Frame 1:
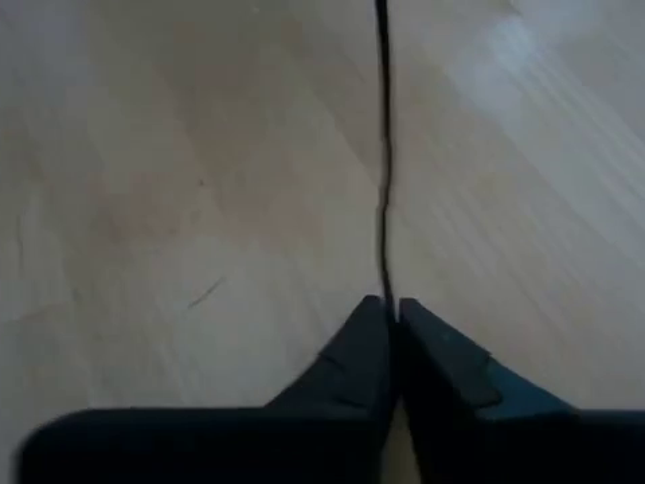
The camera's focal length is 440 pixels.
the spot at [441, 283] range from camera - 0.11 meters.
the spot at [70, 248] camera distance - 0.12 meters.
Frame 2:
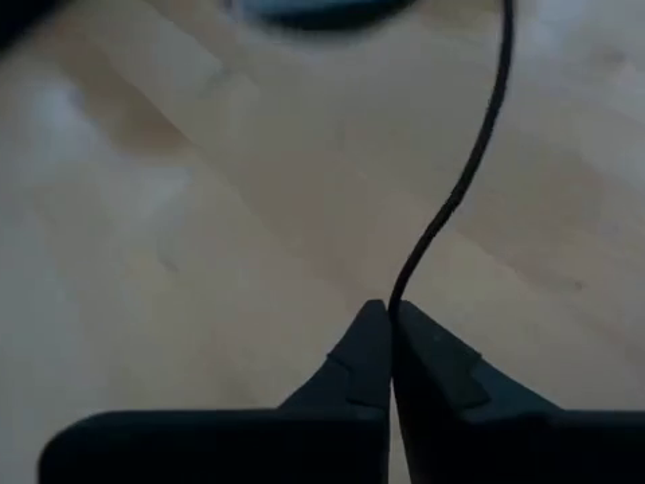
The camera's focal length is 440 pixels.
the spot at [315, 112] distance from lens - 0.19 meters.
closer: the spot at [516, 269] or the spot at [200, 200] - The spot at [516, 269].
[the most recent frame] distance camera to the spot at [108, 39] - 0.31 meters.
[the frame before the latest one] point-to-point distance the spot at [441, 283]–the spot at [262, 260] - 0.05 meters.
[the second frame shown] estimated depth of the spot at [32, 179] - 0.26 meters.
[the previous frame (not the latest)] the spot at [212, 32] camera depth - 0.15 meters.
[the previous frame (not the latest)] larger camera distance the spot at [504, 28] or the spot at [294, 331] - The spot at [504, 28].
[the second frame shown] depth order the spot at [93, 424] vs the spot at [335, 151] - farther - The spot at [335, 151].
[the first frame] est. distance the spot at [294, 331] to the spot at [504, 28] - 0.13 meters.
